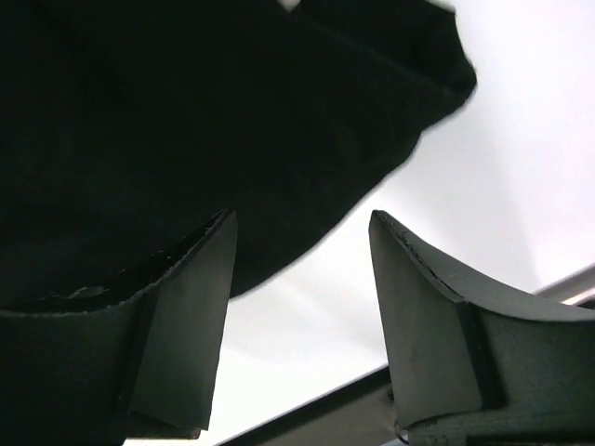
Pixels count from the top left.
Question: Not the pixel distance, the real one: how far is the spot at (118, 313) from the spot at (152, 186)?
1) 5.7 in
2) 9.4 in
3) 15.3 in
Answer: 1

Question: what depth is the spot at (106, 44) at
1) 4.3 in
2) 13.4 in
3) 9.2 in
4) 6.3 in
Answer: 4

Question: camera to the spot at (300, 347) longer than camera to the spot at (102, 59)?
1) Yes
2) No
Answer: 1

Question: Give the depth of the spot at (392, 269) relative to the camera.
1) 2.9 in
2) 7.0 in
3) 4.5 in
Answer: 3

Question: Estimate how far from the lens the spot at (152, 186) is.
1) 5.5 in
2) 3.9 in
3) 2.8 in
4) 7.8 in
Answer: 4

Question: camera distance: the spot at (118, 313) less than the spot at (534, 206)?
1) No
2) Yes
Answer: 2

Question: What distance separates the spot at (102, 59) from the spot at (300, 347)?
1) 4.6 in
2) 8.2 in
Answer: 2

